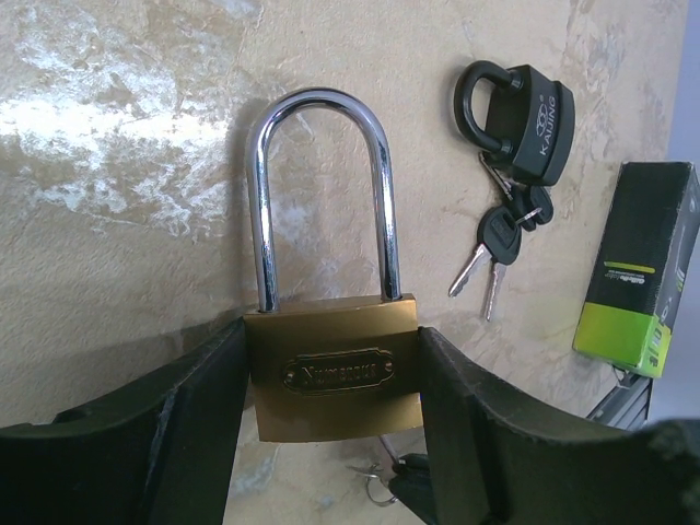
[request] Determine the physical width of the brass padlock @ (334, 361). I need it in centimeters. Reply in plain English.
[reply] The width of the brass padlock @ (334, 361) is 4.6 cm.
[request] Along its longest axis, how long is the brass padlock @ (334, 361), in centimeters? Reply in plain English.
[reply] The real-world length of the brass padlock @ (334, 361) comes to approximately 11.4 cm.
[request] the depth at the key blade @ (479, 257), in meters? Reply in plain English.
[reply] The range from the camera to the key blade @ (479, 257) is 0.244 m.
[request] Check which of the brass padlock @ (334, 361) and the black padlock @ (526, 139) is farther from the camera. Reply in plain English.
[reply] Of the brass padlock @ (334, 361) and the black padlock @ (526, 139), the one sitting further away is the black padlock.
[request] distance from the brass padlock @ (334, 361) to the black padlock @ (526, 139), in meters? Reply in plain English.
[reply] The distance of the brass padlock @ (334, 361) from the black padlock @ (526, 139) is about 0.159 m.
